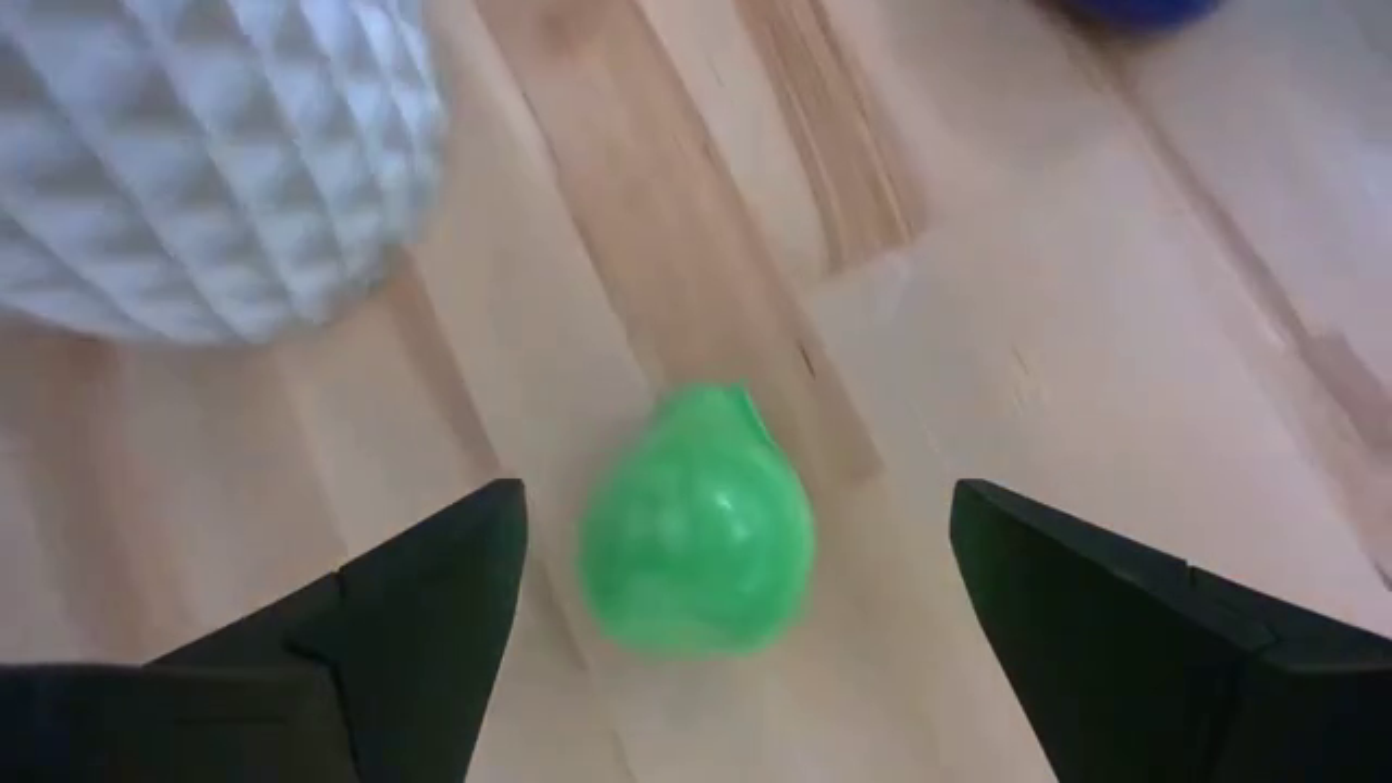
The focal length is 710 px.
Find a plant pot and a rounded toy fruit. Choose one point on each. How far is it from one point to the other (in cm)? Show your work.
Plant pot: pixel (207, 151), depth ~ 12.6 cm
Rounded toy fruit: pixel (697, 551), depth ~ 13.1 cm
Gap across the image ~ 11.4 cm
Depth gap = 13.1 - 12.6 = 0.5 cm
Total distance = sqrt(gap across the image**2 + depth gap**2) = sqrt(11.4**2 + 0.5**2) = 11.4 cm
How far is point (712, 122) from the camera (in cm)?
18.8
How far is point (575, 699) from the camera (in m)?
0.171
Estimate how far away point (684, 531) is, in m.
0.131
